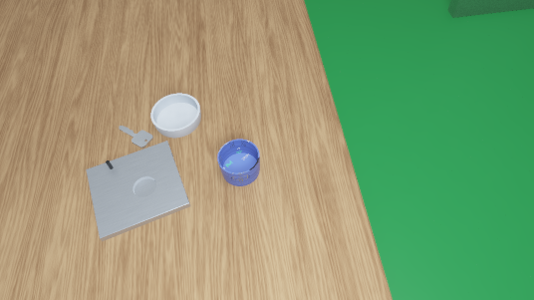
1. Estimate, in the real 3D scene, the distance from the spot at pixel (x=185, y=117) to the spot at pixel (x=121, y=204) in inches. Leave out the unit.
5.7
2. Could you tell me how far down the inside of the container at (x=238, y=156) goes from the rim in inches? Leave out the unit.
1.0
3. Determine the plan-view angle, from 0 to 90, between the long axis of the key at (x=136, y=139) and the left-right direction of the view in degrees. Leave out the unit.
33
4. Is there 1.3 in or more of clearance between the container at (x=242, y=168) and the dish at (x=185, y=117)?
yes
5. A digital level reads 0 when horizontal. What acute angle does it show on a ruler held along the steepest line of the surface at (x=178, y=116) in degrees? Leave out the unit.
0
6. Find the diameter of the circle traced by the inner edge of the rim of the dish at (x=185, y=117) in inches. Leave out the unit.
2.3
